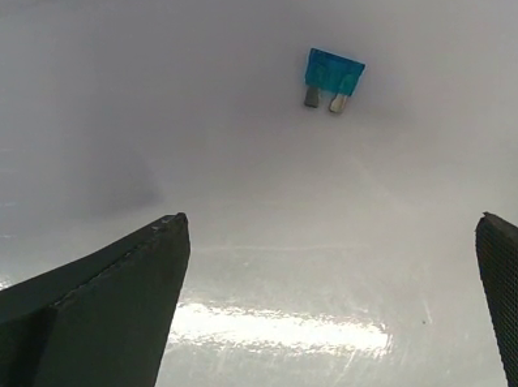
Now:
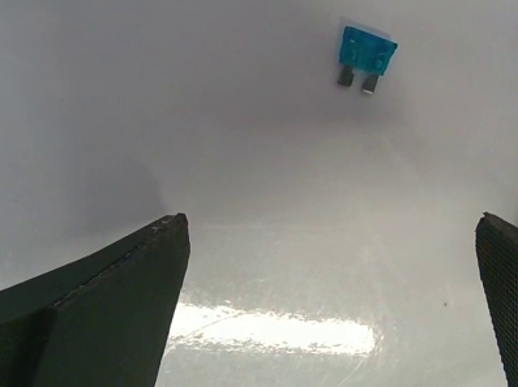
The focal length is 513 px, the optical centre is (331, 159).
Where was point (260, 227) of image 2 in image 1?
[229, 248]
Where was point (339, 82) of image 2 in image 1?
[306, 104]
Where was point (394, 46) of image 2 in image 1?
[362, 66]
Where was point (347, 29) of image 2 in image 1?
[313, 51]
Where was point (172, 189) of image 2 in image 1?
[139, 213]
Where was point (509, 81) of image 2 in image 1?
[485, 97]
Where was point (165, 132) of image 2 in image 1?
[130, 157]
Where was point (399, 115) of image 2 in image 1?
[370, 134]
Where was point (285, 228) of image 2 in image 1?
[254, 248]
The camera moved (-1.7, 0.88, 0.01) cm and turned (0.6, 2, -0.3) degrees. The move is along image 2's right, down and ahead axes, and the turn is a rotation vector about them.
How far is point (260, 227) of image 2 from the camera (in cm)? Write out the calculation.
Same point in image 1: (229, 248)
Lens distortion: small
Without the rotation = (229, 248) rotated by (-0.6, -2, 0.3) degrees = (210, 254)
Shift in x = 210 - 260 = -50 px
Pixels from centre = 210 - 331 = -121 px
Depth = (focal length * move right - pixels from centre * move ahead) / shift = (513 * (-1.7) - (-121) * 0.01) / (-50) = (-872.1 - (-1.21)) / (-50) = -870.89 / (-50) = 17.4 cm
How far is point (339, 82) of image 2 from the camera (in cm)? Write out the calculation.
Same point in image 1: (306, 104)
Lens distortion: small
Without the rotation = (306, 104) rotated by (-0.6, -2, 0.3) degrees = (288, 109)
Shift in x = 288 - 339 = -51 px
Pixels from centre = 288 - 331 = -43 px
Depth = (focal length * move right - pixels from centre * move ahead) / shift = (513 * (-1.7) - (-43) * 0.01) / (-51) = (-872.1 - (-0.43)) / (-51) = -871.67 / (-51) = 17.1 cm
